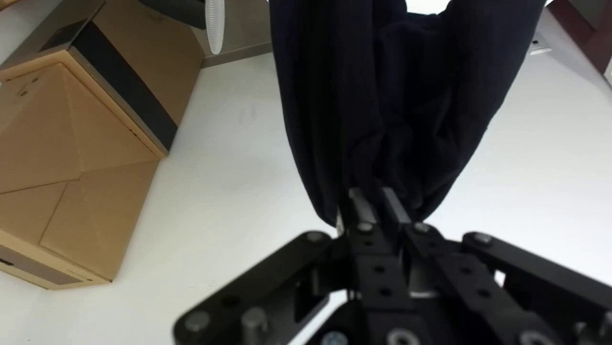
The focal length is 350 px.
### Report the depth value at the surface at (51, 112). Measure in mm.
1022 mm.

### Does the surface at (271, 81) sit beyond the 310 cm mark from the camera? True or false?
False.

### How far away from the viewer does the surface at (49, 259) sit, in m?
0.979 m.

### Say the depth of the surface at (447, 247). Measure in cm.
11.7 cm.

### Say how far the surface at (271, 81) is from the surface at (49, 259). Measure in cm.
102.8 cm.

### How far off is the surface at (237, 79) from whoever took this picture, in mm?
1634 mm.

